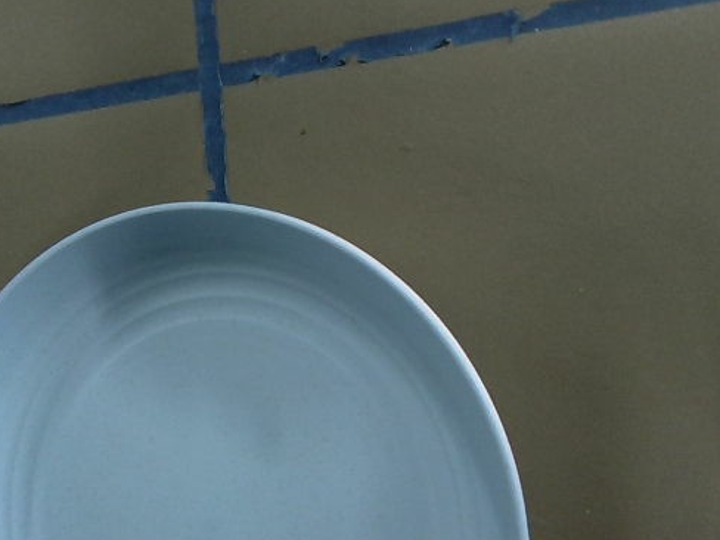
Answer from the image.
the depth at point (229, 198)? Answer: 10.8 inches
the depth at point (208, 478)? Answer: 9.9 inches
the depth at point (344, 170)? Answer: 10.5 inches
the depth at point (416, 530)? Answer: 9.1 inches
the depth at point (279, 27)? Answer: 10.9 inches
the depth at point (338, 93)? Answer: 10.6 inches
